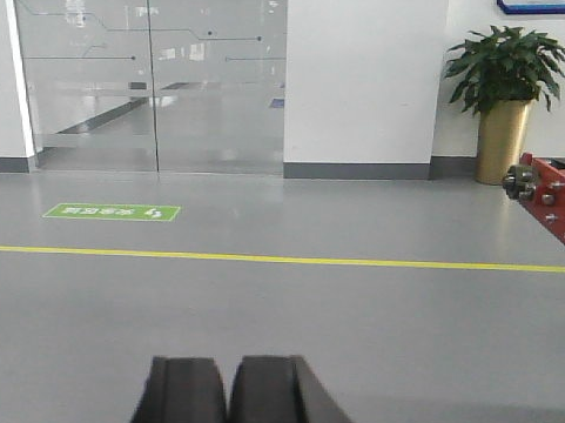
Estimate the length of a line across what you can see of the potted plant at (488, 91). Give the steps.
Actual size ≈ 57.0 cm
Edges: (447, 63), (527, 118)
Size in pixels = √((527 - 447)² + (118 - 63)²) = 97 px
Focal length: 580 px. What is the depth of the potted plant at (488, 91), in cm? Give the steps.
Depth = focal length · actual size / size in pixels = 580 · 57.0 / 97 = 340.8 cm
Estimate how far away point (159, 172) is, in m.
4.055
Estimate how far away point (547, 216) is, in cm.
106.5
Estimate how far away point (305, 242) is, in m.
2.745
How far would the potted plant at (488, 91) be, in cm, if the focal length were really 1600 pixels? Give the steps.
Depth = focal length · actual size / size in pixels = 1600 · 57.0 / 97 = 940.2 cm
